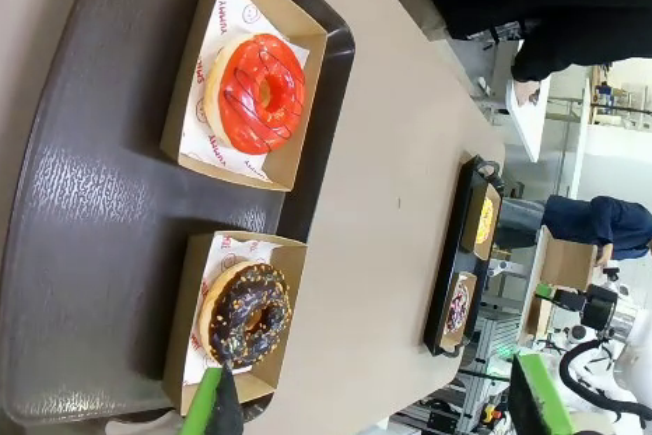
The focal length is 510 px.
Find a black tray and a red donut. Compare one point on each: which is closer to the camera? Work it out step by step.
Black tray: pixel (105, 213), depth ≈ 30.1 cm
Red donut: pixel (255, 91), depth ≈ 36.0 cm
Comparison: 30.1 < 36.0
Closer: black tray
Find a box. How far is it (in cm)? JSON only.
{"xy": [189, 143], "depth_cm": 33.7}
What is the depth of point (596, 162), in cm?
458.5
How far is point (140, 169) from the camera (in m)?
0.32
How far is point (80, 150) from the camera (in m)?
0.28
